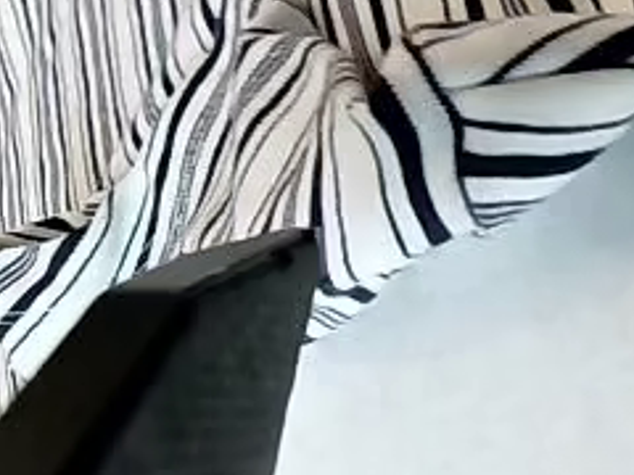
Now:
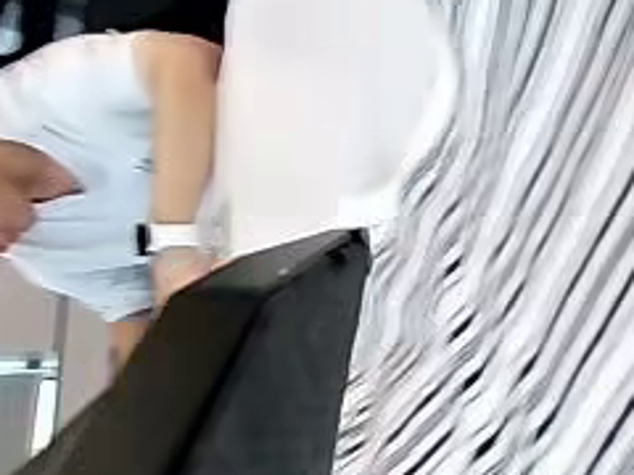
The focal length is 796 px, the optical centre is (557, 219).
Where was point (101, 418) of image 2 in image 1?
on the gripper
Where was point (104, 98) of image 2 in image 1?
out of view
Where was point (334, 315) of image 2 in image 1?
on the gripper
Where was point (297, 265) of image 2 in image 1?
on the gripper
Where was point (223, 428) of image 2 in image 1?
on the gripper
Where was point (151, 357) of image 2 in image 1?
on the gripper
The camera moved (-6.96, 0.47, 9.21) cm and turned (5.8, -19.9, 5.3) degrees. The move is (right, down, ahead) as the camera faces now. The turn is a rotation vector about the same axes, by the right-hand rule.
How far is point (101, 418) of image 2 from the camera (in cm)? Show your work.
Same point in image 1: it moves with the camera, so can't triangulate
Depth by eye: about 6.1 cm
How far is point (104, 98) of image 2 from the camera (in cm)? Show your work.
Same point in image 1: out of view, so can't triangulate
Depth by eye: about 103.4 cm
